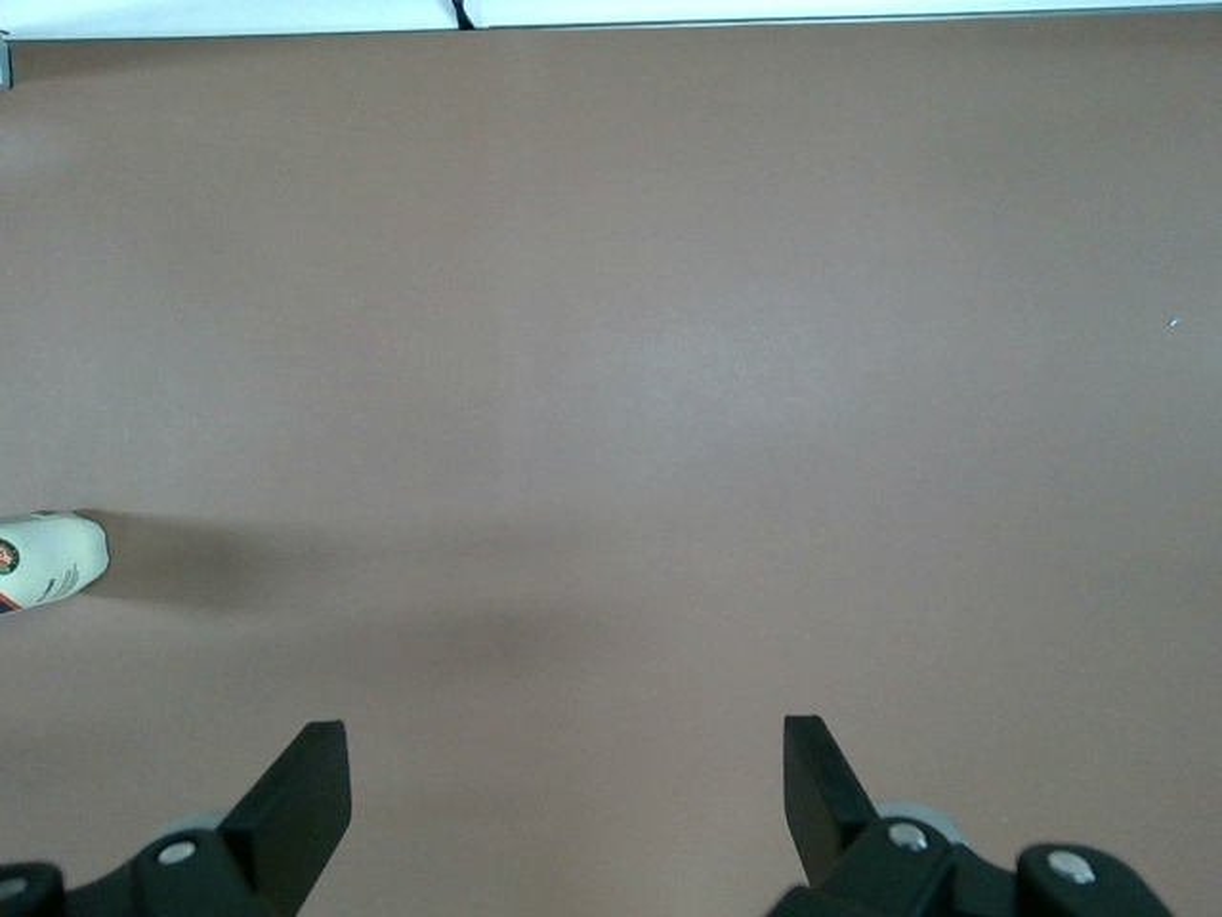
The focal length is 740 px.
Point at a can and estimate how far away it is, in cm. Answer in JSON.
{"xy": [52, 558], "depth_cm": 56.7}
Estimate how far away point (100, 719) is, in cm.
64.4
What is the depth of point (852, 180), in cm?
62.9
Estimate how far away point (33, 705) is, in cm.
64.3
